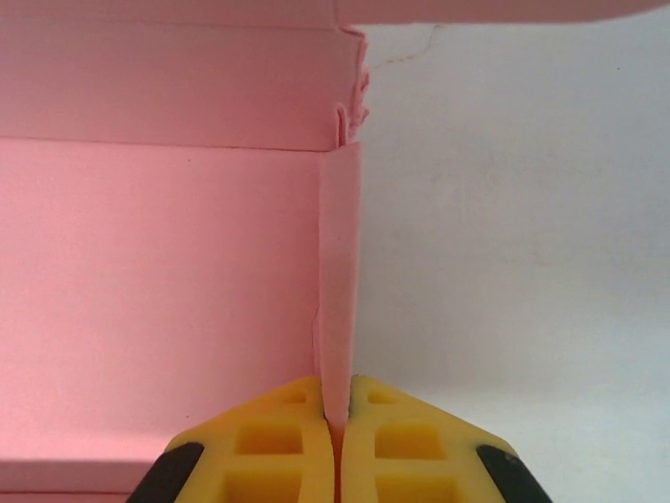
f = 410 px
<question>Can you tell how far point (x=99, y=331) is from the camera in millimeters?</question>
<answer>115 mm</answer>
<question>So is point (x=110, y=81) further from the camera than 50 mm, would you say?</question>
<answer>Yep</answer>
<question>How far into the scene is the paper box @ (x=157, y=293), counting from the camera in millimeters?</question>
<answer>116 mm</answer>
<question>Need to know how much deeper point (x=585, y=21) is than point (x=379, y=434). In millimeters, please.</question>
<answer>60 mm</answer>
<question>i need the depth for point (x=311, y=114)
In millimeters, please.</question>
<answer>116 mm</answer>
<question>What's the spatial distance between the paper box @ (x=157, y=293) and point (x=585, y=21) in millimeters?</question>
<answer>156 mm</answer>
